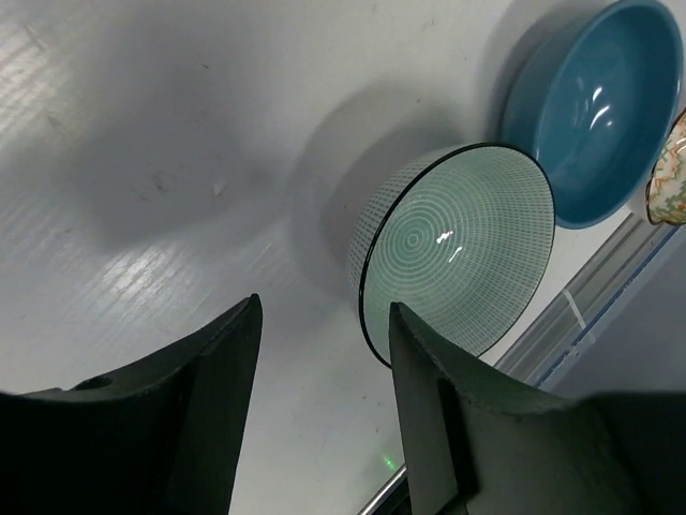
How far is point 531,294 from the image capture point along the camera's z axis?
0.218m

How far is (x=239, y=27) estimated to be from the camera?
0.161 m

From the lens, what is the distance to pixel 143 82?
0.502 ft

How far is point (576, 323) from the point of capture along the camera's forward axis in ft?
1.204

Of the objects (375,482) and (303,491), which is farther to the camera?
(375,482)

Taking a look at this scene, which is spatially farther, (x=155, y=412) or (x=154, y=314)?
(x=154, y=314)

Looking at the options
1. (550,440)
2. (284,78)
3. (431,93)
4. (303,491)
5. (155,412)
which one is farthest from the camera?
(303,491)

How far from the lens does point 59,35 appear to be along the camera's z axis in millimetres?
137

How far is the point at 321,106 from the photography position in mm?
188

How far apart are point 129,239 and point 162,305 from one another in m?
0.034

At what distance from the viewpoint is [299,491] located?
281 mm

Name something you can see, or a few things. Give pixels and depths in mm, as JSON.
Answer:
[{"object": "pale teal bowl", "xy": [461, 247], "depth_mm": 235}]

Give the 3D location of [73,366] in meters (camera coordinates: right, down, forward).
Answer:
(-0.116, 0.046, 0.180)

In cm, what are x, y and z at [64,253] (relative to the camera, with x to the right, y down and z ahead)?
(-10.8, -0.2, 16.2)

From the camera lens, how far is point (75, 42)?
0.140 m

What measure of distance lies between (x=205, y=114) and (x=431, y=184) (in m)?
0.118

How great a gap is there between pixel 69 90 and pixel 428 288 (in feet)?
0.617

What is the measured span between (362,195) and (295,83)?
2.54 inches
